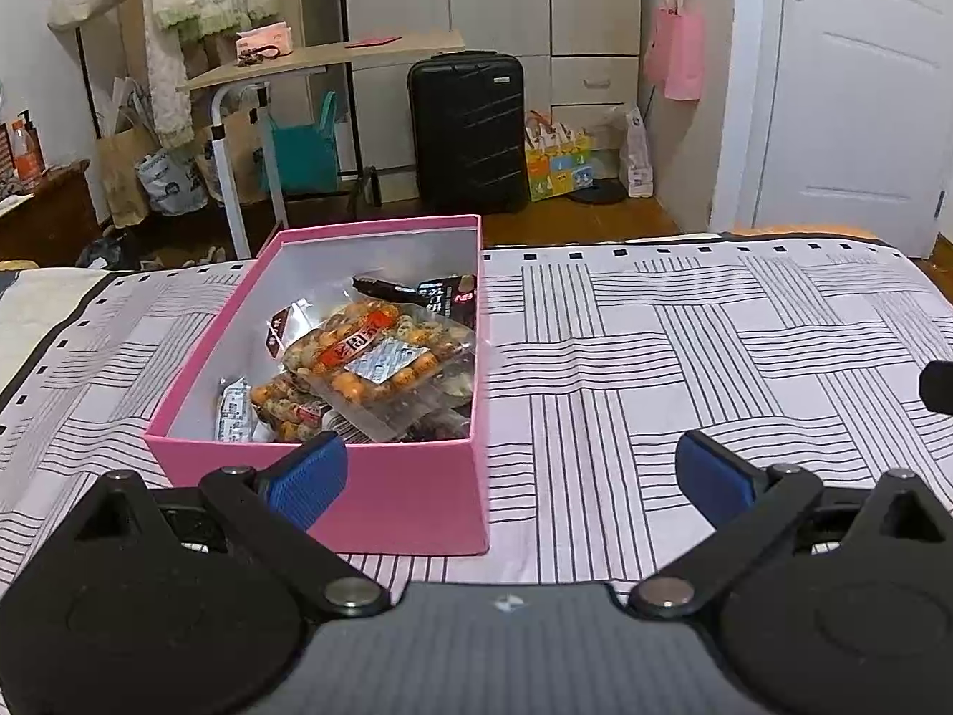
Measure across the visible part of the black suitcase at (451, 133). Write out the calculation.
Real size ≈ 35.8 cm
Edges: (412, 136), (524, 130)
Apparent size = sqrt((524 - 412)^2 + (136 - 130)^2) = 112 px
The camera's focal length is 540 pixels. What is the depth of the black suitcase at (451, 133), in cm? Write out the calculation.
Depth = focal length * real size / apparent size = 540 * 35.8 / 112 = 172.6 cm
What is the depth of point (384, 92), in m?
1.67
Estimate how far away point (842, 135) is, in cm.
130.2
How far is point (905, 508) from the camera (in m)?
0.07
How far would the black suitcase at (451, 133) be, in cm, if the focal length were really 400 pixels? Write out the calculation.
Depth = focal length * real size / apparent size = 400 * 35.8 / 112 = 127.9 cm
